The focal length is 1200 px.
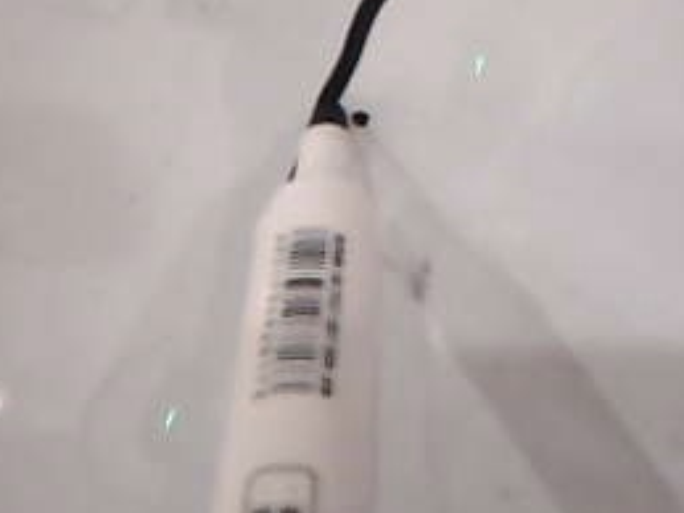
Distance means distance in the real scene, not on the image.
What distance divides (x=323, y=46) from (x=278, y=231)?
3.9 cm

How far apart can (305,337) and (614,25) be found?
57mm

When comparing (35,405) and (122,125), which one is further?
(35,405)

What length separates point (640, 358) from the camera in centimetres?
15.4

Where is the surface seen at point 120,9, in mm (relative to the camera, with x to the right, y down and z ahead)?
(-31, -35, 171)

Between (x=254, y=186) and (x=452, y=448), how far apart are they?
4.6 cm

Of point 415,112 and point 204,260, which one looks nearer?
point 415,112

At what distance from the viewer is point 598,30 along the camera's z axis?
144 millimetres

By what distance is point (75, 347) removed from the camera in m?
0.192

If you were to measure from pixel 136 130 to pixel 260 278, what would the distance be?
0.191ft

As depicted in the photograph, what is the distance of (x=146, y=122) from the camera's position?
174mm

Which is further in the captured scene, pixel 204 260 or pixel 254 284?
pixel 204 260

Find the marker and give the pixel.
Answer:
(286, 498)

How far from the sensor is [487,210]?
6.16 inches

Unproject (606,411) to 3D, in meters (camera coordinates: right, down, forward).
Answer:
(0.035, 0.020, 0.158)

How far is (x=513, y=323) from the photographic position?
0.160 meters

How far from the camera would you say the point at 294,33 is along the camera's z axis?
0.160 metres

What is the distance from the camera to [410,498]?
0.174 metres
